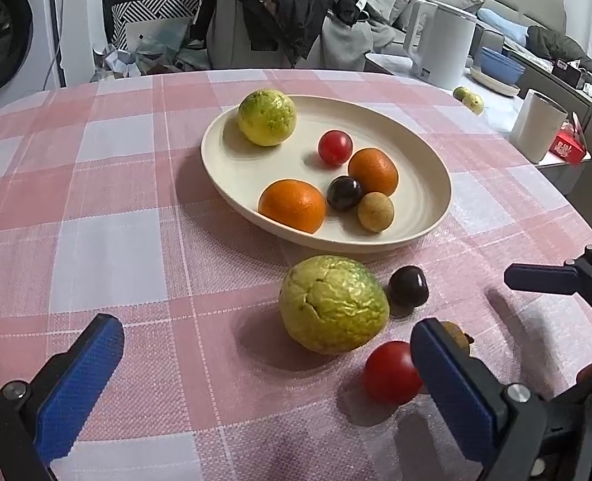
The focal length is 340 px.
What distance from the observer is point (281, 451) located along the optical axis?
0.445 ft

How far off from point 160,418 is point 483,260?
0.240m

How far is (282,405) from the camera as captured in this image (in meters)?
0.151

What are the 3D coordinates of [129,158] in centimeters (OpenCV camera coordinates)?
(-14.1, -6.9, 26.1)

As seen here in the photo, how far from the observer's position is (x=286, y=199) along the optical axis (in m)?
0.198

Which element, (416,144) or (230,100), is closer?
(416,144)

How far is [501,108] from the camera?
79.4 cm

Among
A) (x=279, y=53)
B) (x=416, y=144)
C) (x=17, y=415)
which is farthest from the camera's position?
(x=279, y=53)

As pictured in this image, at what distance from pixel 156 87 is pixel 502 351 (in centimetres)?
43.6

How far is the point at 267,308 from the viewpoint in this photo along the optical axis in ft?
0.617

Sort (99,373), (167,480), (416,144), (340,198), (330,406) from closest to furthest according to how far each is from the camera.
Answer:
1. (99,373)
2. (167,480)
3. (330,406)
4. (340,198)
5. (416,144)

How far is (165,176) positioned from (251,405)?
184mm

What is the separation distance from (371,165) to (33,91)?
1.337 meters

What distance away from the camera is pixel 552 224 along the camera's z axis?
0.287 meters

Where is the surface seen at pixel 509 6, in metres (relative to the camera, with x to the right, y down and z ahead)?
(1.666, -1.684, 1.748)

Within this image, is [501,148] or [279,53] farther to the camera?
[279,53]

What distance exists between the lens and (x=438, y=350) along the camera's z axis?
0.096 m

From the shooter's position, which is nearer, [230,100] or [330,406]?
[330,406]

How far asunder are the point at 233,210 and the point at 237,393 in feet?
0.418

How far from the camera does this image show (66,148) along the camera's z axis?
0.848 feet

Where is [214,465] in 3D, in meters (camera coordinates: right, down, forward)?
(-0.034, 0.101, 0.126)

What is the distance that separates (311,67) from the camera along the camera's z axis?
3.602 ft

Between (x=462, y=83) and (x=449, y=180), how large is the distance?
2.742ft
